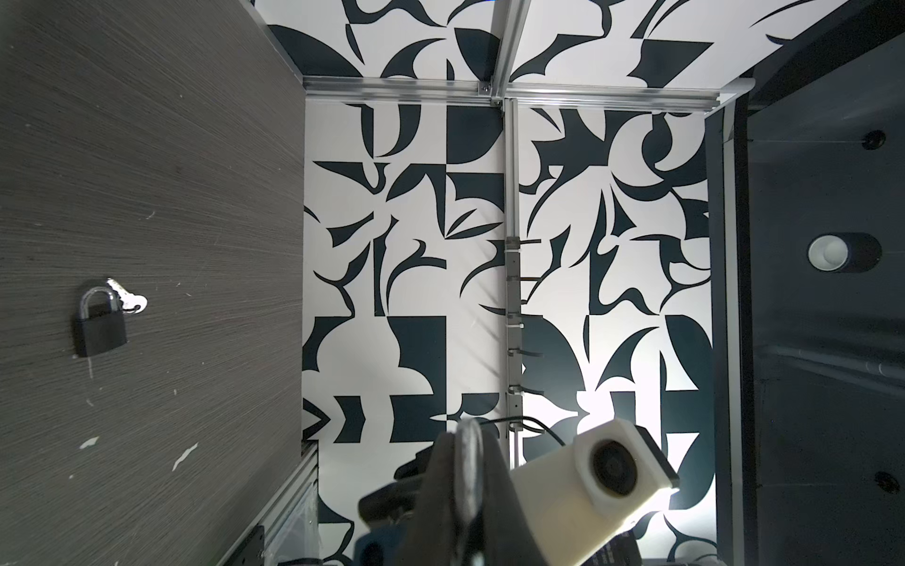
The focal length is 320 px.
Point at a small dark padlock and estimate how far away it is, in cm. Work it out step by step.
Position in the image: (99, 331)
Opposite edges: (93, 287), (102, 352)
Size in pixels = sqrt((102 - 93)**2 + (352 - 287)**2) = 66 px
True size ~ 5.1 cm
Depth = focal length * true size / size in pixels = 320 * 5.1 / 66 = 24.7 cm
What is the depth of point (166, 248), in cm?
33.0
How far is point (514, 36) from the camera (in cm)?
54.1
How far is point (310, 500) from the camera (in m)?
0.654
